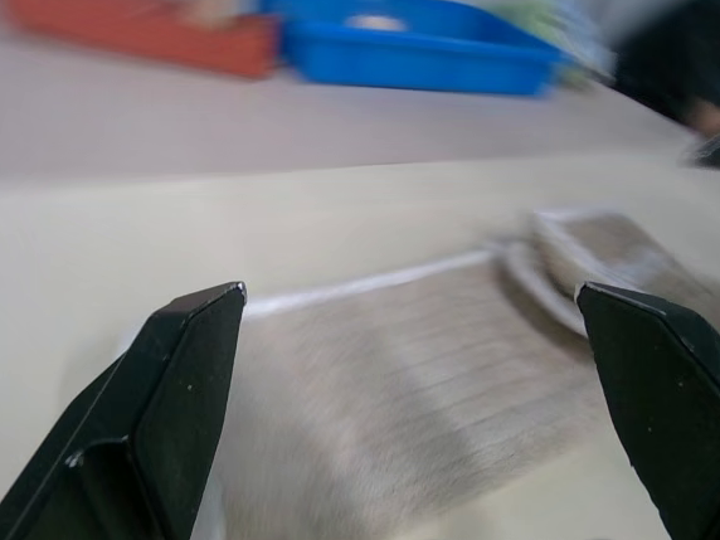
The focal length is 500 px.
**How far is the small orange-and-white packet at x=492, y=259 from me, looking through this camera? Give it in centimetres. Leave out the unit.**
Not in view

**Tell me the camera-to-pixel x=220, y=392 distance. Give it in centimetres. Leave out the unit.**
8.9

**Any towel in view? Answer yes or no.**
Yes

